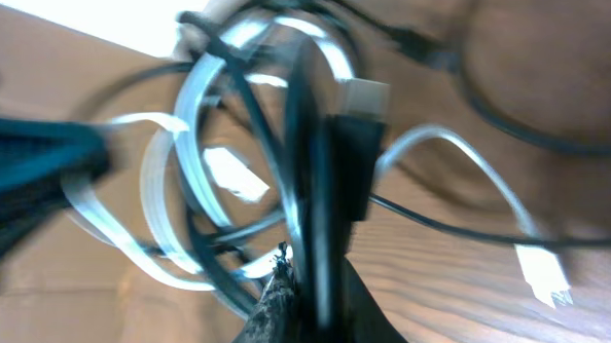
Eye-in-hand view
Question: Tell me how far into the scene point (512,214) sits, measured from the camera. [cm]
Answer: About 15.9 centimetres

Question: Give me the range from the camera to point (473,107). [cm]
Answer: About 18.4 centimetres

Question: Can you tell if point (10,340) is more than 38 centimetres away from the camera? Reply YES or NO.
Answer: YES

Question: Distance of point (10,333) from the lens? [cm]
Answer: About 66.6 centimetres

